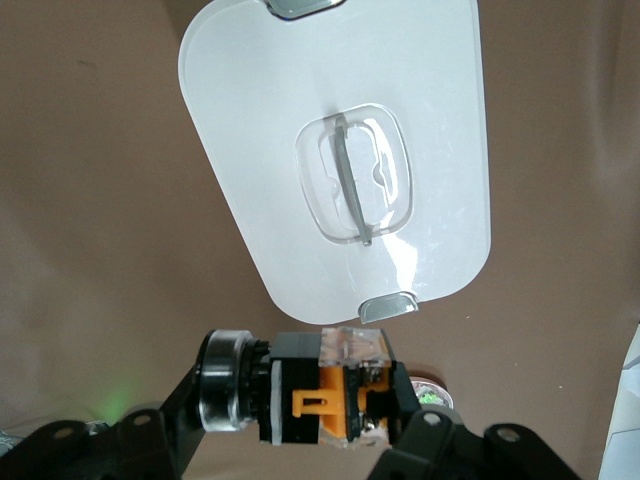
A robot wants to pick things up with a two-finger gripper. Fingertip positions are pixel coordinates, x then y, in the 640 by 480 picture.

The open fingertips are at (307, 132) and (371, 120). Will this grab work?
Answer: No

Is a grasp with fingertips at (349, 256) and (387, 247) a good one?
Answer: No

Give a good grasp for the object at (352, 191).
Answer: [[334, 190], [367, 181]]

